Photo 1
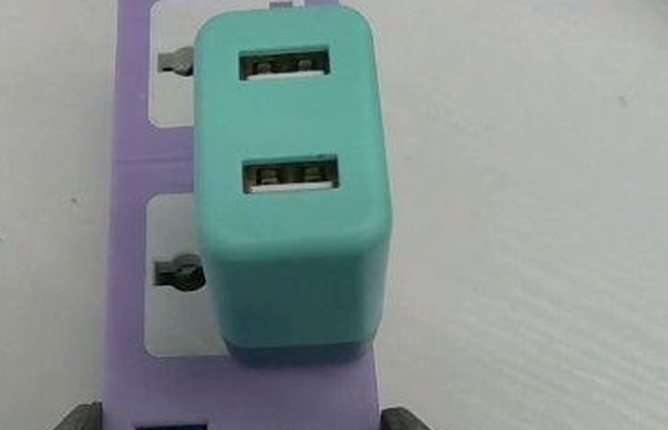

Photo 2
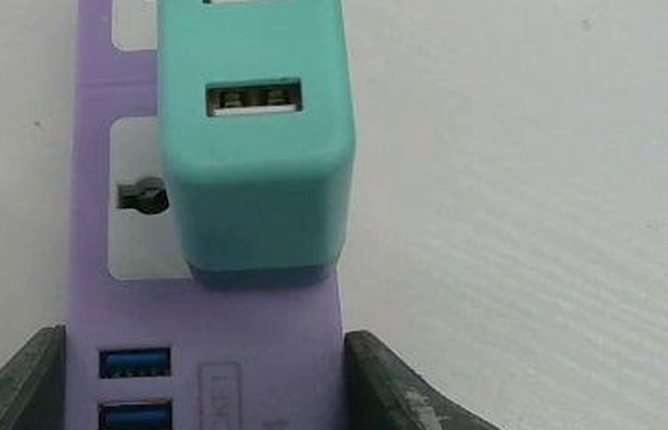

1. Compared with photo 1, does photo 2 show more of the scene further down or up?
down
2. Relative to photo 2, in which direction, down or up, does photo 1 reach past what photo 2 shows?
up
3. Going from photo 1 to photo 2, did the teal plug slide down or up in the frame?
up
